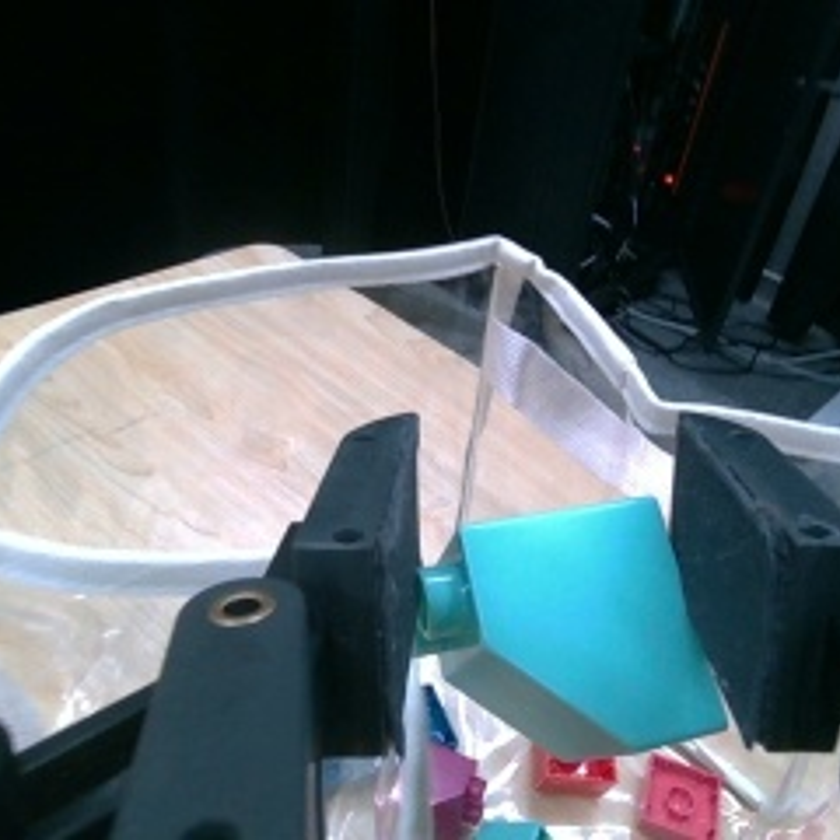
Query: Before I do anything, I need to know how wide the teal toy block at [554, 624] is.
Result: 0.034 metres or so.
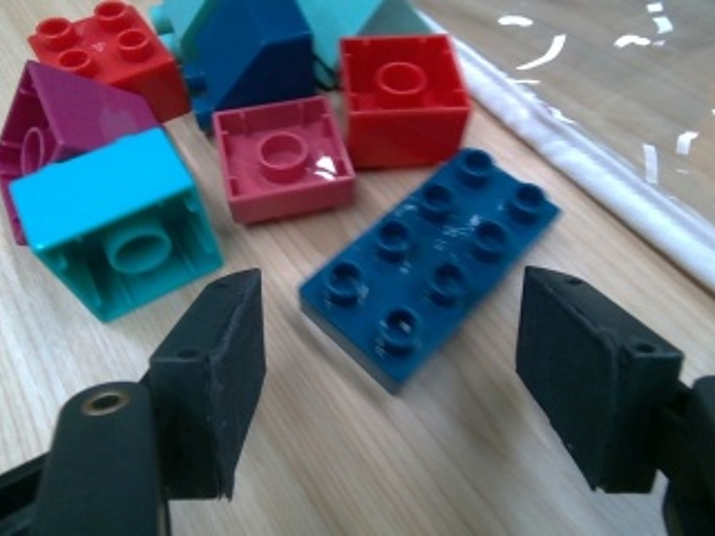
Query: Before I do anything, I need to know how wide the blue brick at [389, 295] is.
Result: 0.029 metres or so.
